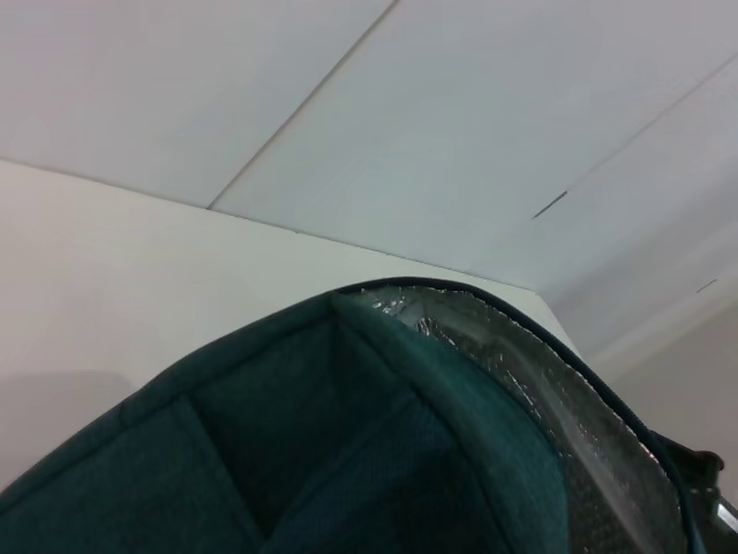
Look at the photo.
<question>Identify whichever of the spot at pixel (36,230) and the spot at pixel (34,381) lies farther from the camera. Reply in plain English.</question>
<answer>The spot at pixel (36,230) is farther.</answer>
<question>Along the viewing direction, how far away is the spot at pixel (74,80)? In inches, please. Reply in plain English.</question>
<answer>Estimated at 14.9 inches.</answer>
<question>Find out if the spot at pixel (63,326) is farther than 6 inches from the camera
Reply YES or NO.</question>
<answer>YES</answer>
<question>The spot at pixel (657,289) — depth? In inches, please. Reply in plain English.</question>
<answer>The camera is 47.1 inches from the spot at pixel (657,289).</answer>
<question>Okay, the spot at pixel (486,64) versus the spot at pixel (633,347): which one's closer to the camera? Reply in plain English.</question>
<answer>It's the spot at pixel (486,64).</answer>
